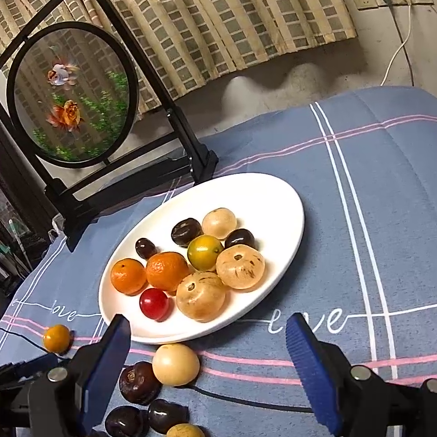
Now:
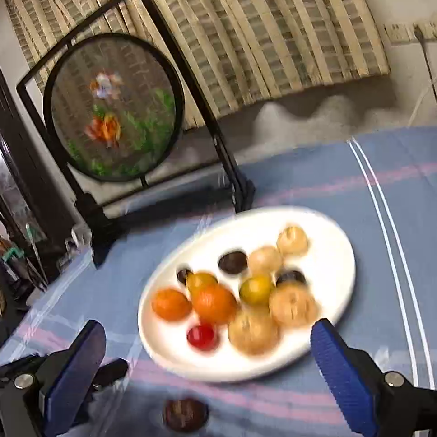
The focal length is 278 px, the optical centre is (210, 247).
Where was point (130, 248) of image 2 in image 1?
[100, 228]
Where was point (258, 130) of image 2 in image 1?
[227, 103]
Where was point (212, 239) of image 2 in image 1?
[169, 209]
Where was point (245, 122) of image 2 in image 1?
[213, 97]
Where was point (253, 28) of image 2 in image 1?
[214, 3]
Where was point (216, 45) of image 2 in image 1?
[178, 23]
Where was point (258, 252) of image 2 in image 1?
[212, 216]
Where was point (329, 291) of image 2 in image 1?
[279, 249]
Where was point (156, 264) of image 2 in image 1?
[120, 240]
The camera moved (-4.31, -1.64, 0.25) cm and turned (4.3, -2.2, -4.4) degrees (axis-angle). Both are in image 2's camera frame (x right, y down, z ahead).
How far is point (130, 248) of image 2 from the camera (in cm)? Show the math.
Same point in image 1: (100, 228)
Lens distortion: too large to triangulate
Depth by eye ≈ 56.5 cm
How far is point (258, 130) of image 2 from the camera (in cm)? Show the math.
Same point in image 1: (227, 103)
Lens distortion: too large to triangulate
Depth by eye ≈ 102.0 cm
